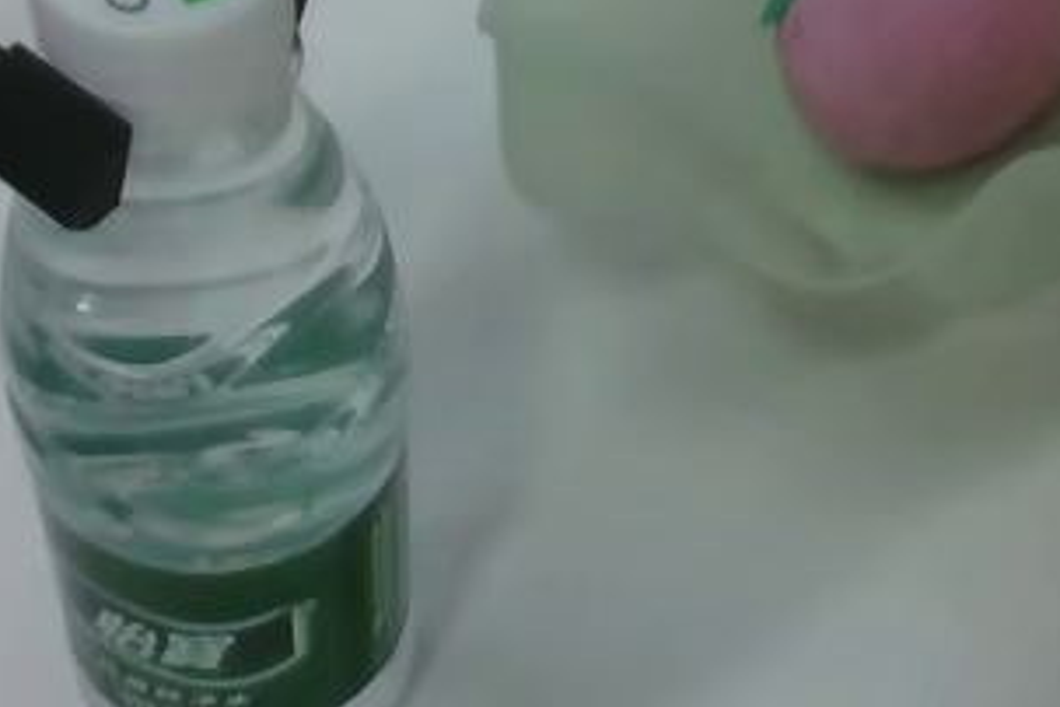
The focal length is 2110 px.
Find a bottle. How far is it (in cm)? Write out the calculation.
Pixel: (211, 442)
Endpoints: (1, 333), (403, 327)
Apparent size = √((403 − 1)² + (333 − 327)²) = 402 px
Physical size ≈ 5.7 cm
Depth = focal length × physical size / apparent size = 2110 × 5.7 / 402 = 29.9 cm
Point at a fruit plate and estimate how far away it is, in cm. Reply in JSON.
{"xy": [673, 180], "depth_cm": 40.0}
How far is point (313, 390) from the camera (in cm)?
30.5
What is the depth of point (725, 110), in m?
0.451
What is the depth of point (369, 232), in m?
0.307
